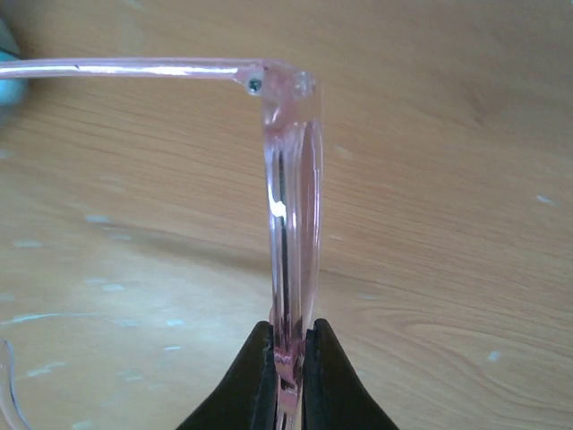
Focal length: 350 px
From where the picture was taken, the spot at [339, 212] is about nineteen centimetres away.
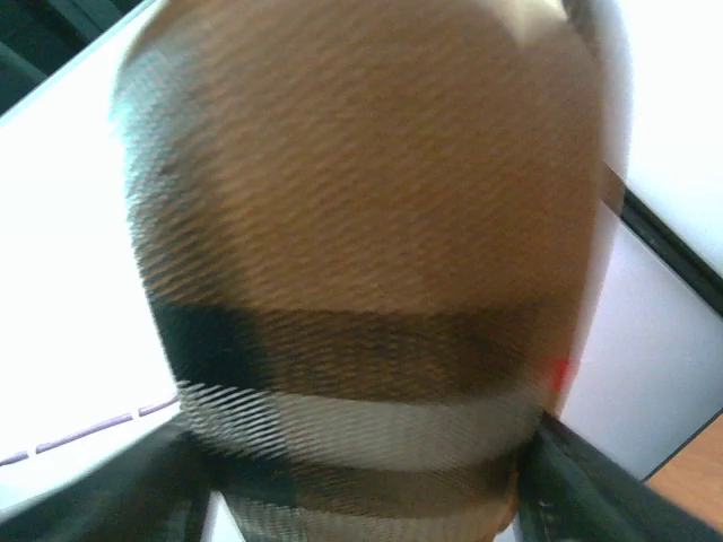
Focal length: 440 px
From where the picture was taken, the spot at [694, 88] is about forty-four centimetres away.
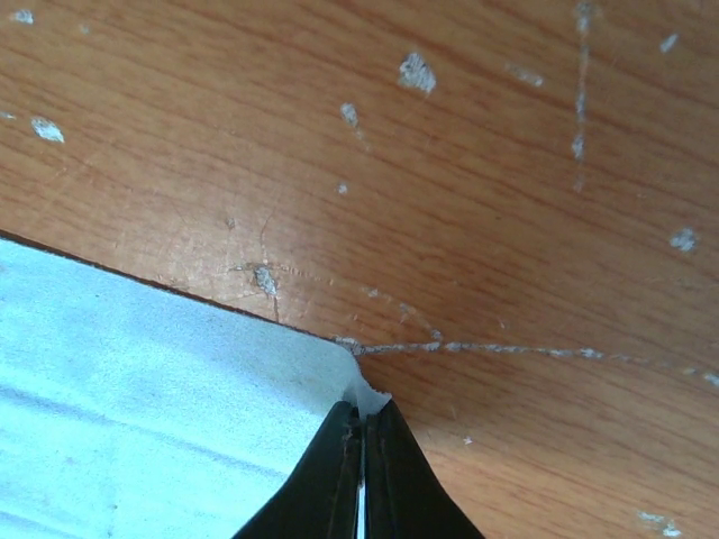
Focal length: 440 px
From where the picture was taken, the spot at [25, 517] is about thirteen centimetres away.
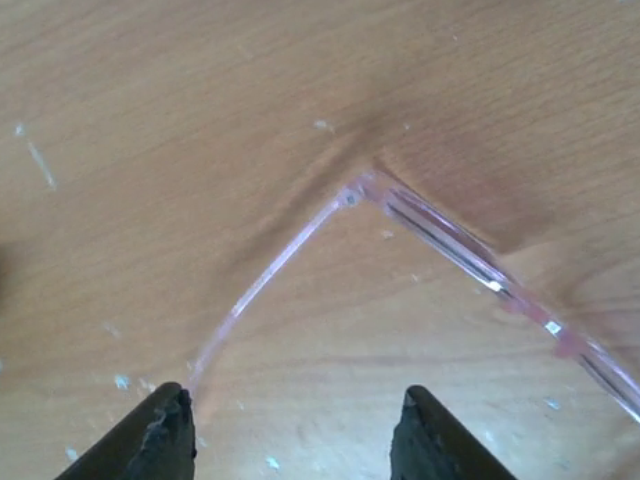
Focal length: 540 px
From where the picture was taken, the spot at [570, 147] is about eighteen centimetres away.
